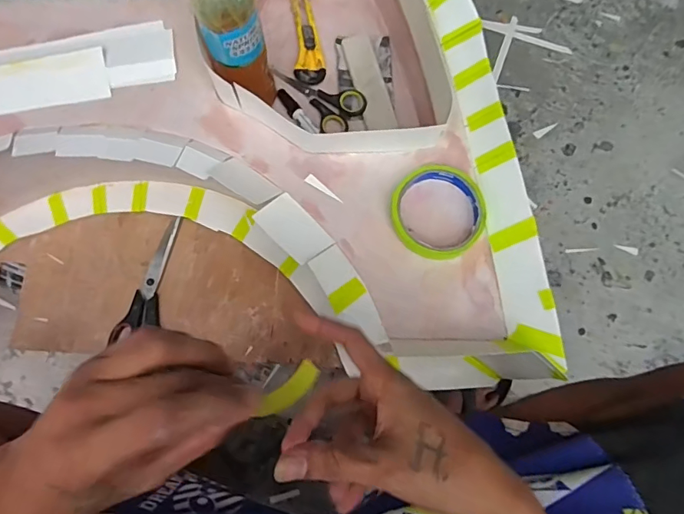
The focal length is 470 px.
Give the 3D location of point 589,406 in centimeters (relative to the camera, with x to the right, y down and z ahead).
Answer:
(21.4, 13.0, 41.2)

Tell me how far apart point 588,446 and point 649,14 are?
0.987 metres

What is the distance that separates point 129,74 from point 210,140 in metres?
0.117

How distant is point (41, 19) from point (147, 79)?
0.541 feet

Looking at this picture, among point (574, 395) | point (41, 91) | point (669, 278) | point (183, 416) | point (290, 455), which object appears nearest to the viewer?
point (183, 416)

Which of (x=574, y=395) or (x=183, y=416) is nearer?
(x=183, y=416)

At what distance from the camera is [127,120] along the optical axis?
50.1 centimetres

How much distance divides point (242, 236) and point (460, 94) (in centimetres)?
30.7

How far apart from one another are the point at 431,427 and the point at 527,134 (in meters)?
0.769

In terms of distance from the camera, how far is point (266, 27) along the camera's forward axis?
2.016ft

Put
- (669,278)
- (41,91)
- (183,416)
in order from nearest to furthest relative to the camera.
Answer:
1. (183,416)
2. (41,91)
3. (669,278)

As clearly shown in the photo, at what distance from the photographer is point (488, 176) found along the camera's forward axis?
1.527 ft

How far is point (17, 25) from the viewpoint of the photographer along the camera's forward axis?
1.764ft

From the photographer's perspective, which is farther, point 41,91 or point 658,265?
point 658,265

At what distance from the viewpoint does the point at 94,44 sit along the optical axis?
505 millimetres

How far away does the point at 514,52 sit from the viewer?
95.1 cm

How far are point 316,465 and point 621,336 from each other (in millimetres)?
746

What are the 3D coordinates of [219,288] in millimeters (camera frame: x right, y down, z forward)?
(-154, 39, 586)

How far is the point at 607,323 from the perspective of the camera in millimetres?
818

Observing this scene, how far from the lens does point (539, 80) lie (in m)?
0.932

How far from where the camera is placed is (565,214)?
86.5 cm

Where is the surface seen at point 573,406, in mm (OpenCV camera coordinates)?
(206, 133, 421)

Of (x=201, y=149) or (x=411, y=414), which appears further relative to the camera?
(x=201, y=149)
